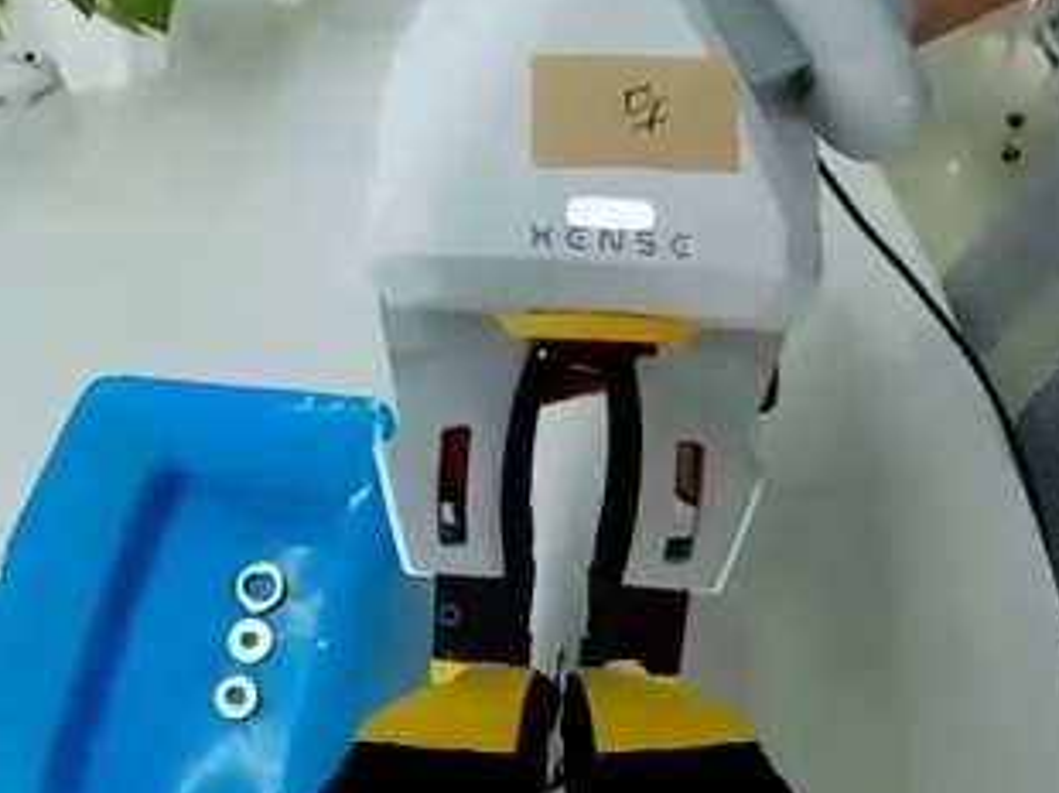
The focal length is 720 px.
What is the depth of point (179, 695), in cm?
19.7
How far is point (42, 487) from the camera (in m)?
0.19
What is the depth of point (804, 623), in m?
0.23
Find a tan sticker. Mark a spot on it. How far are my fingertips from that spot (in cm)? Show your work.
Where the fingertips would meet: pixel (571, 684), depth ≈ 11.6 cm
Tan sticker: pixel (599, 111), depth ≈ 8.4 cm
Forward = object depth - fingertip depth = 8.4 - 11.6 = -3.2 cm
Right of the fingertips ≈ 0.2 cm
Down from the fingertips ≈ -8.7 cm
Straight-line distance = sqrt(forward^2 + right^2 + down^2) = sqrt((-3.2)^2 + 0.2^2 + (-8.7)^2) = 9.3 cm
